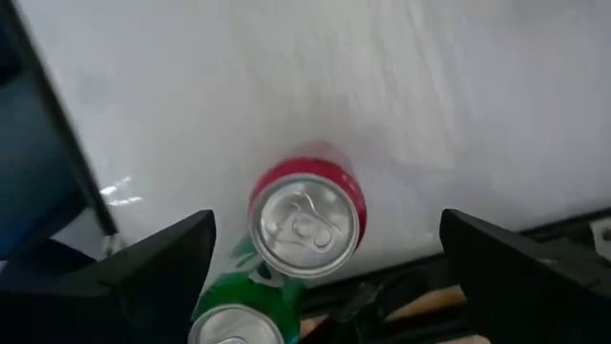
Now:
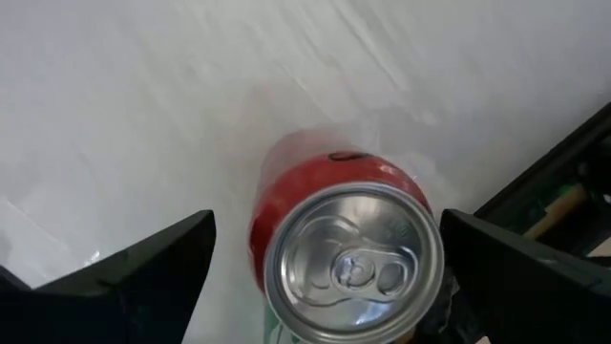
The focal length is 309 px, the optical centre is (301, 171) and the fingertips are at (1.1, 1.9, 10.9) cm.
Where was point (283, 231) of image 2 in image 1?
[272, 188]
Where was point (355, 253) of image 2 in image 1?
[306, 216]
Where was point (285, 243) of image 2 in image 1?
[271, 195]
